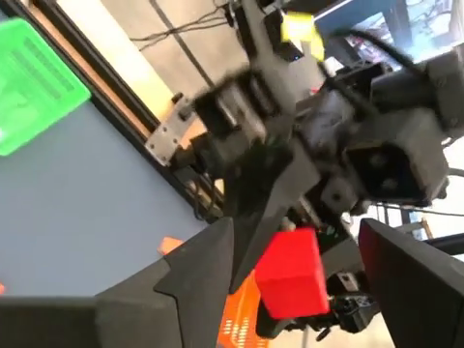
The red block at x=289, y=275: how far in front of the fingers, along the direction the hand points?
2.4 centimetres.
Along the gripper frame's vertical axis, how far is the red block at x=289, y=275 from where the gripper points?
3.7 centimetres down.
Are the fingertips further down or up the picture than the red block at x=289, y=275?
Up.
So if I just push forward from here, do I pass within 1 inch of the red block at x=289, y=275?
No.
